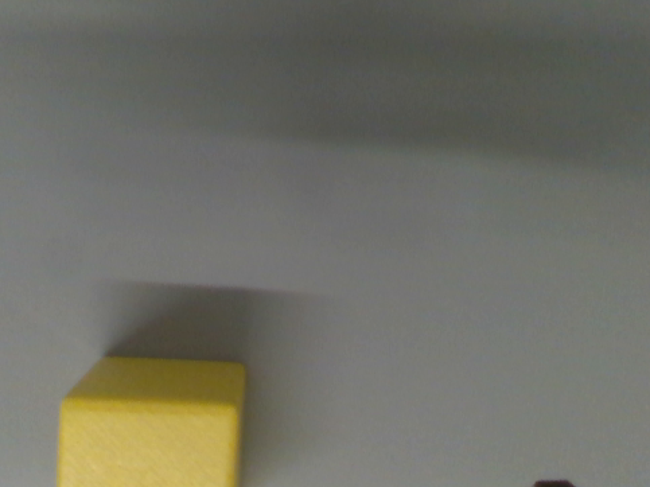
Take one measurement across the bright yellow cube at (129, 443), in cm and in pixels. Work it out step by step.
Real size ≈ 4.3 cm
Opposite edges: (60, 441), (239, 448)
Size in the image = √((239 - 60)² + (448 - 441)²) = 179 px
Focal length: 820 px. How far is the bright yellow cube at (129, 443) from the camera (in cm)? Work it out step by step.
Depth = focal length · real size / size in the image = 820 · 4.3 / 179 = 19.7 cm
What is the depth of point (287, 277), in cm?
23.8
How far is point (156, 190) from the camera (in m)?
0.237
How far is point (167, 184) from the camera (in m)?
0.237
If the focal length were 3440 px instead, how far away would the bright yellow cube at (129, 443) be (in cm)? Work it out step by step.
Depth = focal length · real size / size in the image = 3440 · 4.3 / 179 = 82.6 cm
